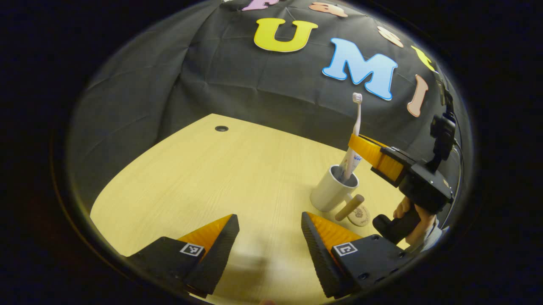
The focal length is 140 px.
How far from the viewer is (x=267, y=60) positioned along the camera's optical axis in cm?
54.5

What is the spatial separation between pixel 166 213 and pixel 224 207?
13.5 cm

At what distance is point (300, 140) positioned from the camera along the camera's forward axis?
25.91 inches

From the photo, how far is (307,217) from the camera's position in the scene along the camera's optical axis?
0.417 feet

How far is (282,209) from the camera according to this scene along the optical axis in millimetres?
286

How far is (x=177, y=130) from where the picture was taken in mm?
870

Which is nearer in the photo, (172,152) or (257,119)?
(172,152)

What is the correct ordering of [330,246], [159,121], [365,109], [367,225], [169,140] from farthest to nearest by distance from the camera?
[159,121], [365,109], [169,140], [367,225], [330,246]

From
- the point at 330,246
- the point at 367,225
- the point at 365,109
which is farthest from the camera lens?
the point at 365,109

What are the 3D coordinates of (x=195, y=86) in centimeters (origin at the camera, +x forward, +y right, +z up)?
(67.2, -49.2, 51.5)

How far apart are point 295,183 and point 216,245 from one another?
1.040ft

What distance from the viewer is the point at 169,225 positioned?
174 mm

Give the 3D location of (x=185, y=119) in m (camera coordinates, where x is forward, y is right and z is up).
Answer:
(0.822, -0.635, 0.306)

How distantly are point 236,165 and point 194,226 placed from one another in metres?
0.231

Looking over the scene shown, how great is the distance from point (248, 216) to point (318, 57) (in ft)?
2.619

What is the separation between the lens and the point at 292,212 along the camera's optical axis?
28.6cm

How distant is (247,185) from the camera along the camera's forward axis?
0.329m

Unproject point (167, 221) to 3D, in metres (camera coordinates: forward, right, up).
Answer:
(0.180, -0.207, -0.150)

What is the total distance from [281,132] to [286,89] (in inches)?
10.28

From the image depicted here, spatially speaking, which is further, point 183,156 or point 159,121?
point 159,121

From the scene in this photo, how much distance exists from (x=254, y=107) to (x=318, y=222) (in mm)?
719

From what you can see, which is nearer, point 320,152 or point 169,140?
point 169,140

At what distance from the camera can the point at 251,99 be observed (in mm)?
685
